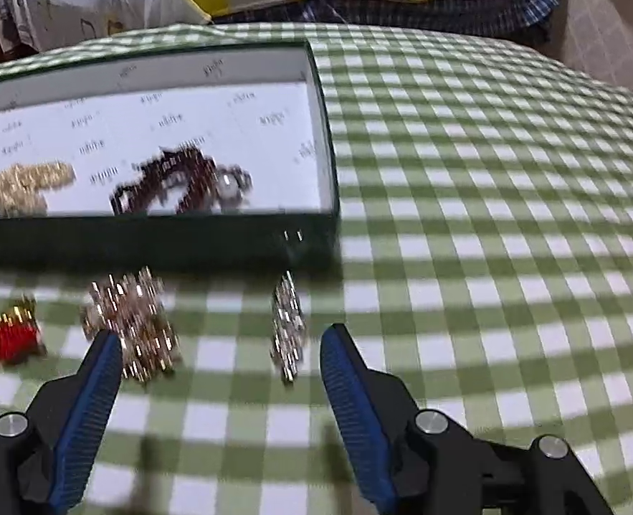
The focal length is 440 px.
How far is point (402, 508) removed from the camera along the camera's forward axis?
6.9 centimetres

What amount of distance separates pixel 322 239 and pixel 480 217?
0.10 metres

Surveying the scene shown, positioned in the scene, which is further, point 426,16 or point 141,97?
point 426,16

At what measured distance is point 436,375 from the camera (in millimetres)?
162

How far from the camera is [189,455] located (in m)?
0.13

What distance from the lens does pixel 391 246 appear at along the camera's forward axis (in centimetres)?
20.9

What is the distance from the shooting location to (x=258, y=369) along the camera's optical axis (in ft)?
0.53

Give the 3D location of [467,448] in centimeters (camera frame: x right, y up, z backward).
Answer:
(3.1, -3.6, -7.6)

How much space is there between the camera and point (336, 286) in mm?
191

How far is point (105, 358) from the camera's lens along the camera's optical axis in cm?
9.7

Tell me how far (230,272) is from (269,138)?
0.11 metres

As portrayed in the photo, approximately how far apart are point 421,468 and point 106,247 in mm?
158

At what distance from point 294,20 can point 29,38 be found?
1470 millimetres

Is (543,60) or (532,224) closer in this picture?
(532,224)

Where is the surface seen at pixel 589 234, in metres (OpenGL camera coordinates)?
(0.162, 0.010, -0.221)

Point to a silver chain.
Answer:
(286, 329)

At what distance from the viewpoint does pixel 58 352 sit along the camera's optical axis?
15.6 centimetres

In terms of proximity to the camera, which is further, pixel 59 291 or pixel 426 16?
pixel 426 16
